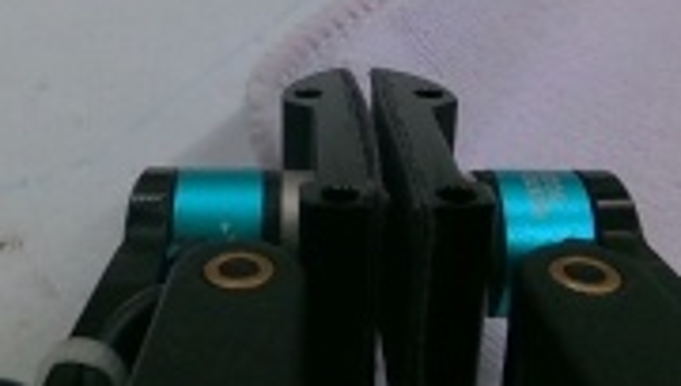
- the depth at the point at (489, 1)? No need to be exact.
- 180 millimeters.
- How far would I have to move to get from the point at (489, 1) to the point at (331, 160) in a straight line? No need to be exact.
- 105 millimeters.
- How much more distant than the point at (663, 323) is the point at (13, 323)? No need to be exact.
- 64 millimeters.
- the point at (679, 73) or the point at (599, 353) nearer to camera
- The point at (599, 353).
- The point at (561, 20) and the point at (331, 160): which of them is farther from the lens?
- The point at (561, 20).
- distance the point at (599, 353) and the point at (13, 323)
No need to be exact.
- 99 millimeters.
